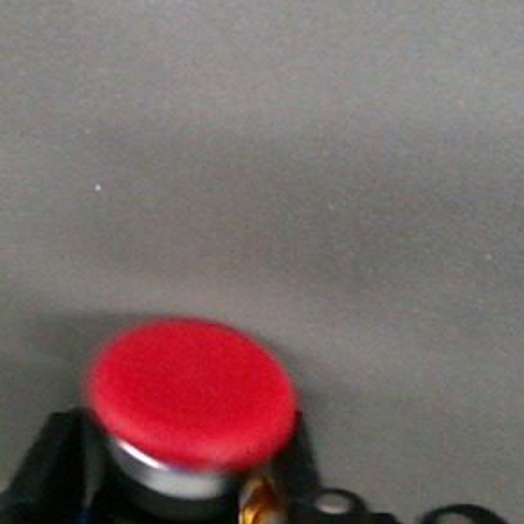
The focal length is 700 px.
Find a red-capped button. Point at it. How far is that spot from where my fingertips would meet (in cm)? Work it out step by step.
Where the fingertips would meet: pixel (177, 480), depth ≈ 16.4 cm
Red-capped button: pixel (186, 389), depth ≈ 13.3 cm
Forward = object depth - fingertip depth = 13.3 - 16.4 = -3.1 cm
Right of the fingertips ≈ 0.4 cm
Down from the fingertips ≈ -2.9 cm
Straight-line distance = √(forward² + right² + down²) = √((-3.1)² + 0.4² + (-2.9)²) = 4.3 cm
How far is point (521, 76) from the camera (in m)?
0.13
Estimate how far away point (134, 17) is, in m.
0.13
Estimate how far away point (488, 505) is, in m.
0.16
